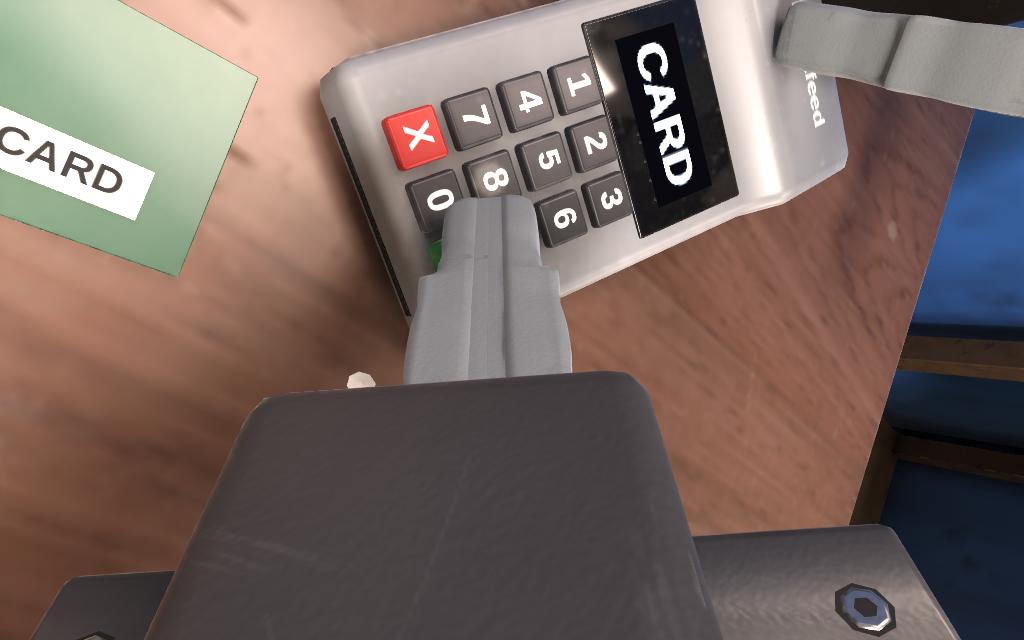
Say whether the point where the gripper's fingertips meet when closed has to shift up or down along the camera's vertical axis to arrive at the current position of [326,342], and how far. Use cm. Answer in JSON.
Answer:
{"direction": "down", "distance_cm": 2.9}

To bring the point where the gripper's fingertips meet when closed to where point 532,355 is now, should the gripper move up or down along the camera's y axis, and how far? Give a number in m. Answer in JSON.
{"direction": "down", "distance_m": 0.029}

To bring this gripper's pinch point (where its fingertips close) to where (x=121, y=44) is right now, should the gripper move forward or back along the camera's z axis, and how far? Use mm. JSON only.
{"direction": "back", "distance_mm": 18}

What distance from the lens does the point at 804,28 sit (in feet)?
0.630

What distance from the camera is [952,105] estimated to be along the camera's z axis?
15.74 inches

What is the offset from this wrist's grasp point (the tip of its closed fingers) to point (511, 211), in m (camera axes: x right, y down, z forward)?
(0.005, -0.002, -0.015)

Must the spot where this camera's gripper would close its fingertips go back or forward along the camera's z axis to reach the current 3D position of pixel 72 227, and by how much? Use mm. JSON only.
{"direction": "back", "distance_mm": 22}

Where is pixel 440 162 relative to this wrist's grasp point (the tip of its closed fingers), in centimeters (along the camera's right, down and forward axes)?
(-1.4, -1.8, 0.5)

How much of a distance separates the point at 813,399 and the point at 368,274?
0.780 ft

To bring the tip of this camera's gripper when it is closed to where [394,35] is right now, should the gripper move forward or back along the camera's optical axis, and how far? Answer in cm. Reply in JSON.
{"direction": "forward", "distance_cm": 2.1}

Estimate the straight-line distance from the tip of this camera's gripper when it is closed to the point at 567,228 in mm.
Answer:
29

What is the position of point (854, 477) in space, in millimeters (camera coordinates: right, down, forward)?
(181, 83, 349)

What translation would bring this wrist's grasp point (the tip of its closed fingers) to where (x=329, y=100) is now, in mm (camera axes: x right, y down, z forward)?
(-42, -33, 2)

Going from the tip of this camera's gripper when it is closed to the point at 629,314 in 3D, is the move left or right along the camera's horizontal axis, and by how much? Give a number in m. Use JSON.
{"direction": "right", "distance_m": 0.049}

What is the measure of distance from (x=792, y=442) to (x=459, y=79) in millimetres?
237

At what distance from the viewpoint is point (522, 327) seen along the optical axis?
11.2 centimetres

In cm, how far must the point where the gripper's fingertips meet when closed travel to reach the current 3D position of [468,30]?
5.3

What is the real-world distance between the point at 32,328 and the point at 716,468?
0.797 feet

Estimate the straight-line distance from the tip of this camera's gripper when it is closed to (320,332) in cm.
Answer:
5.5

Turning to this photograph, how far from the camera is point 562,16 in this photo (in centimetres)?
18.3
